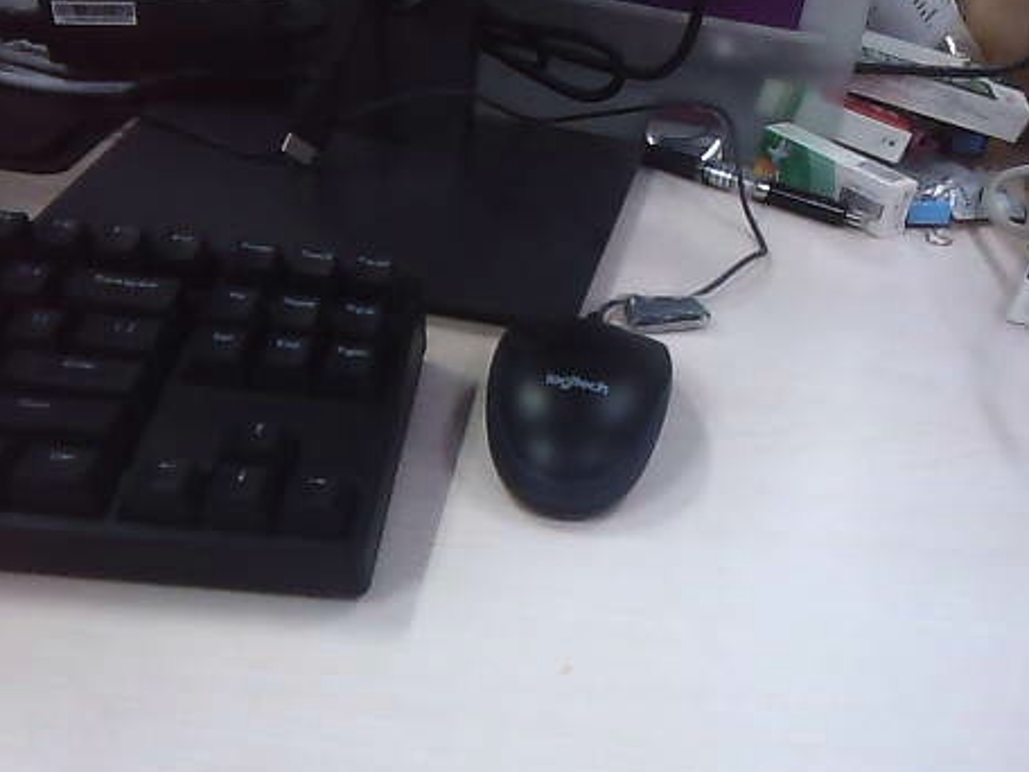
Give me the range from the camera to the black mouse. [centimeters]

32.5 cm from the camera.

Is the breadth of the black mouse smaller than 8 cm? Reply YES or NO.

YES

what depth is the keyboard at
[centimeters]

That's 28.7 cm.

